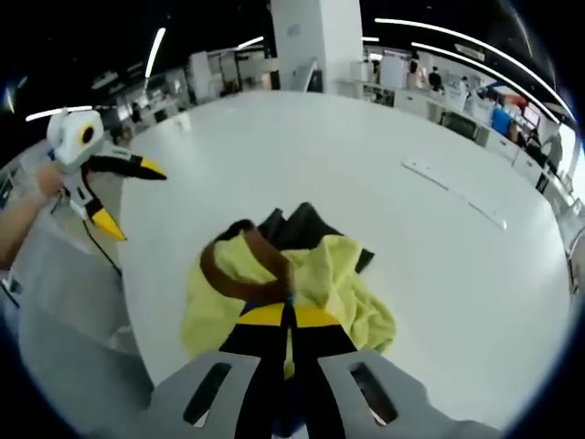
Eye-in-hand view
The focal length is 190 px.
1. Between the point at (154, 149) and the point at (315, 171), what's closest to the camera? Return JSON.
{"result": "point at (315, 171)"}
2. Estimate the real-world distance between the point at (151, 147) and the point at (154, 149). Answer in m. Return JSON.
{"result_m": 0.075}
3. Can you tell if the point at (403, 337) is closer to the camera than the point at (303, 134)? Return JSON.
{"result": true}
4. camera to the point at (213, 75) distance pls
Answer in m. Return JSON.
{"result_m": 5.357}
5. The point at (289, 130) is how far from the camera (m)? Return JSON.
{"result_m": 0.554}
6. What distance is the point at (151, 147) from the camera at (m)? Return JSON.
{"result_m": 0.689}
7. The point at (213, 75) and the point at (289, 130): distance (m)? Return JSON.
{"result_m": 7.582}
